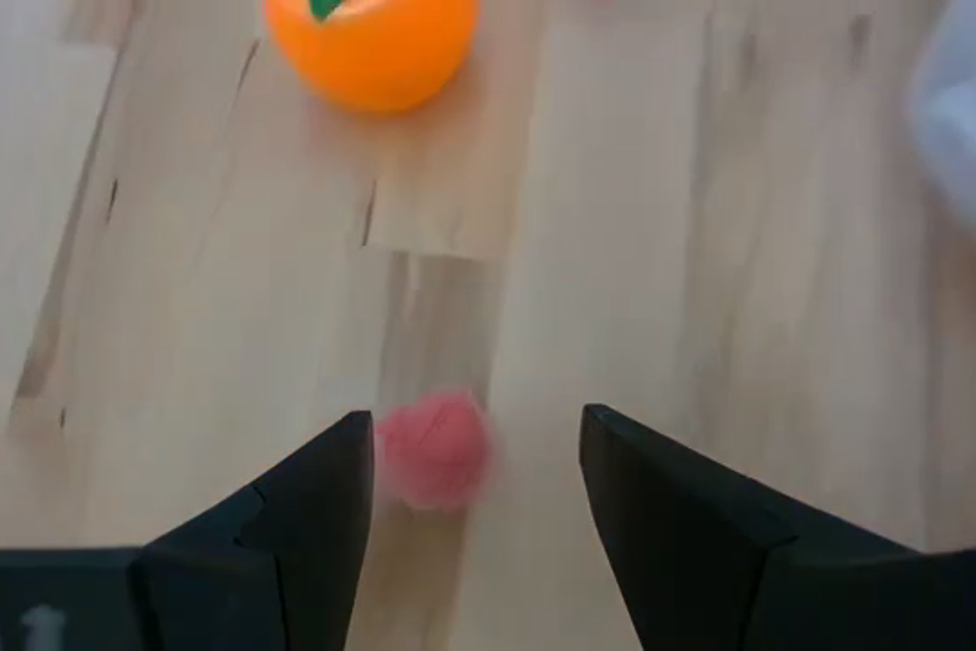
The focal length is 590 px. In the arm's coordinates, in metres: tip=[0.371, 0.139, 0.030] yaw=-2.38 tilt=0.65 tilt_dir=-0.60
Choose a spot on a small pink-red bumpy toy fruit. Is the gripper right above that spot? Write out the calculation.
Small pink-red bumpy toy fruit: pixel (436, 433)
Going straight down, the gripper lands at: (482, 448)
Error right in the image ≈ -0.011 m
Error up in the image ≈ 0.003 m
Image right, in the arm's axes = (cos(yaw), sin(yaw)) = (cos(-2.38), sin(-2.38)) = (-0.724, -0.690)
Image up, in the arm's axes = (-sin(yaw), cos(yaw)) = (0.690, -0.724)
Move = error right × image right + error up × image up = -0.011 × (-0.724, -0.690) + 0.003 × (0.690, -0.724) = (0.010, 0.005) m
New position = tip + move = (0.371, 0.139) + (0.010, 0.005) = (0.381, 0.144) m
Length of the move = √(0.010² + 0.005²) = 0.011 m
Lined up (within 0.02 m)? 0.011 < 0.02, so yes
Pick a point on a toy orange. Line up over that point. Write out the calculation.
Toy orange: pixel (375, 51)
Going straight down, the gripper lands at: (482, 448)
Error right in the image ≈ -0.020 m
Error up in the image ≈ 0.085 m
Image right, in the arm's axes = (cos(yaw), sin(yaw)) = (cos(-2.38), sin(-2.38)) = (-0.724, -0.690)
Image up, in the arm's axes = (-sin(yaw), cos(yaw)) = (0.690, -0.724)
Move = error right × image right + error up × image up = -0.020 × (-0.724, -0.690) + 0.085 × (0.690, -0.724) = (0.073, -0.048) m
New position = tip + move = (0.371, 0.139) + (0.073, -0.048) = (0.444, 0.091) m
Length of the move = √(0.073² + (-0.048)²) = 0.087 m
Lined up already (within 0.02 m)? 0.087 ≥ 0.02, so no
